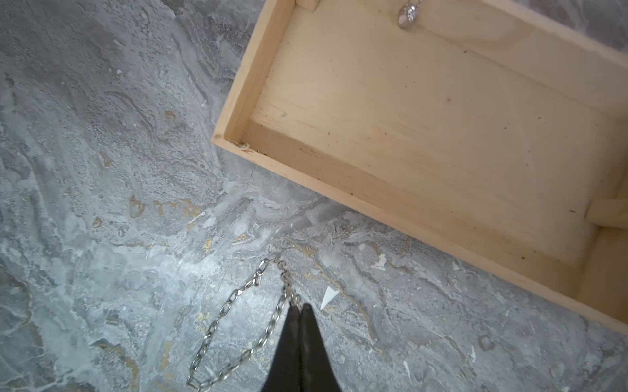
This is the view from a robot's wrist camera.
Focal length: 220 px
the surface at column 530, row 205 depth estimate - 0.175 meters
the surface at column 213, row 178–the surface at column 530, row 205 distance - 0.256 meters
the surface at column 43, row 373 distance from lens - 0.181 meters
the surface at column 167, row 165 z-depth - 0.179 meters
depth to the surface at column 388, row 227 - 0.178 meters
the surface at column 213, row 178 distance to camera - 0.179 meters
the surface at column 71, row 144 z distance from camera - 0.179 meters
